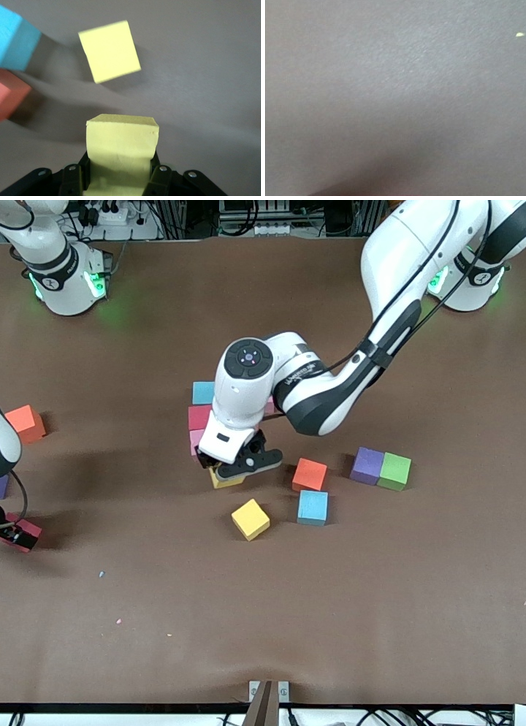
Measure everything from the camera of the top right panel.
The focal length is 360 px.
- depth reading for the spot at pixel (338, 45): 17.2 centimetres
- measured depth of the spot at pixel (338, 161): 17.1 centimetres
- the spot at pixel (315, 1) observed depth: 17.1 centimetres
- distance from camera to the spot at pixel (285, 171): 16.9 centimetres
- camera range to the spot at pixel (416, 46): 17.4 centimetres
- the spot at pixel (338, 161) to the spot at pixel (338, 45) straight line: 5.6 centimetres
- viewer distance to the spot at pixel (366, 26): 17.2 centimetres
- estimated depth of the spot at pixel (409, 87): 17.3 centimetres
